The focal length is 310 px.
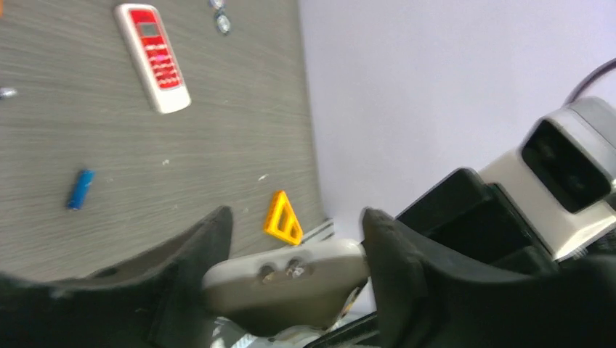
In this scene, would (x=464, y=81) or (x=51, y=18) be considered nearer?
(x=51, y=18)

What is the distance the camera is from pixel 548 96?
0.70 meters

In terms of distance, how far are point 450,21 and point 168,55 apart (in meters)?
0.68

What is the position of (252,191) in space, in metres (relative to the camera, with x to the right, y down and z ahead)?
(-0.105, 0.031, 0.591)

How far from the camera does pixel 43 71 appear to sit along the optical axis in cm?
29.8

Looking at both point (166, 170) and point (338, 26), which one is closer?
point (166, 170)

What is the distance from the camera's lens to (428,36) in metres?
0.79

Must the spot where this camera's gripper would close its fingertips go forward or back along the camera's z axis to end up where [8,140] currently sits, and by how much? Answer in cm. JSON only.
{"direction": "forward", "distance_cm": 12.0}

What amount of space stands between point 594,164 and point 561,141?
0.02 meters

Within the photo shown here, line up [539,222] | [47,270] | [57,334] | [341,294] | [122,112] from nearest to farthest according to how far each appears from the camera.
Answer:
1. [57,334]
2. [341,294]
3. [539,222]
4. [47,270]
5. [122,112]

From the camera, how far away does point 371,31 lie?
839mm

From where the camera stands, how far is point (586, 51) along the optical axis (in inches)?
26.19

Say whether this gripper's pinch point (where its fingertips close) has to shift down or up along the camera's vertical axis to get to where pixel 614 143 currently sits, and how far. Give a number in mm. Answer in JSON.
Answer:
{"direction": "up", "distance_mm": 31}

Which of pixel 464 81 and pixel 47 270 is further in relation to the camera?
pixel 464 81

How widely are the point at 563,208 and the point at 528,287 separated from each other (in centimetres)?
15.0

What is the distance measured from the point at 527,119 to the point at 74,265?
0.87 m

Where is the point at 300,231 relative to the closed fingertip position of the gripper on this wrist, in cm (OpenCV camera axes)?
(-1.5, 11.3, 57.5)

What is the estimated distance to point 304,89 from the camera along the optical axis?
0.85m

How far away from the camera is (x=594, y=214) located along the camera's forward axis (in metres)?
0.15

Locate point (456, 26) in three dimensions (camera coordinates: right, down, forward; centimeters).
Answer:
(36.2, -36.2, 75.9)

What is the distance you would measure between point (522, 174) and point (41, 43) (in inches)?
16.28

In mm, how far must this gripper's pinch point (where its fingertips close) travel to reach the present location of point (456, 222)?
87

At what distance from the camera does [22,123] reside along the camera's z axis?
0.914ft

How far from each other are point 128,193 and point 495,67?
799 millimetres

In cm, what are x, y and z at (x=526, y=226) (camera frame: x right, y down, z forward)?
(11.2, 2.7, 16.0)

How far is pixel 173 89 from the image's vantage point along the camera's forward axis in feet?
1.37

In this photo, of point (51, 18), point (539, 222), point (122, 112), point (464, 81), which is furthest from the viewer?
point (464, 81)
